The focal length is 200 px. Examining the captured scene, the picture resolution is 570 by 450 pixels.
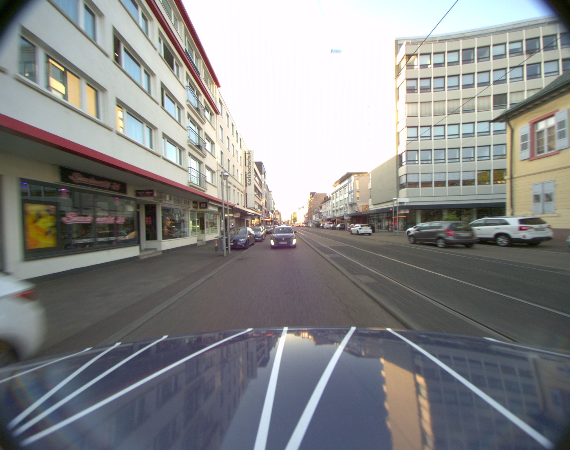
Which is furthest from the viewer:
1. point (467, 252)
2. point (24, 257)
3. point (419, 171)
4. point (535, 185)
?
point (419, 171)

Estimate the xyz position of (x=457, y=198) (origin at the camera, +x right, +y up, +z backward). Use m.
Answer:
(22.93, 3.88, -26.82)

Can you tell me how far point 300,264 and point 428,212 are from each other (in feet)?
114

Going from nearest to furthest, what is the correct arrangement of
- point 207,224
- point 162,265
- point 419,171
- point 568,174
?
1. point 162,265
2. point 568,174
3. point 207,224
4. point 419,171

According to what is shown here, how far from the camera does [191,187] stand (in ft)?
46.7

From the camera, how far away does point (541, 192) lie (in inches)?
502

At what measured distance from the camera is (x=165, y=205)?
10950 mm

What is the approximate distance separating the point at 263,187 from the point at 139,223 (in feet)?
166

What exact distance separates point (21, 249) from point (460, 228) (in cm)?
1690

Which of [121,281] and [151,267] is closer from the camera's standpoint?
[121,281]

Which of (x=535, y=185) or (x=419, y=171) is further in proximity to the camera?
(x=419, y=171)

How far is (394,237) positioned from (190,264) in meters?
21.0

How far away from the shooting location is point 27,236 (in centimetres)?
528

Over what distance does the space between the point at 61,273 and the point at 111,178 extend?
3292 mm

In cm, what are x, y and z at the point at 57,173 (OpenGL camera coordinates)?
(-663, 155, -580)

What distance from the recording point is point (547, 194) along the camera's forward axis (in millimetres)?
12450

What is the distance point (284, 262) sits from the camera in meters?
8.80

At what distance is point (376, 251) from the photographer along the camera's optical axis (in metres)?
10.6

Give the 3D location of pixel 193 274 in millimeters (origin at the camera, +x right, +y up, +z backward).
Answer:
(-3279, -1664, -7053)

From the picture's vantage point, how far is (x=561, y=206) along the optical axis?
1185 cm

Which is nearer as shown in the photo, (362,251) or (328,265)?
(328,265)

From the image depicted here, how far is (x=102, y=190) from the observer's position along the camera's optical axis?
23.7 feet

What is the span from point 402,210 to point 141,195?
27753 millimetres
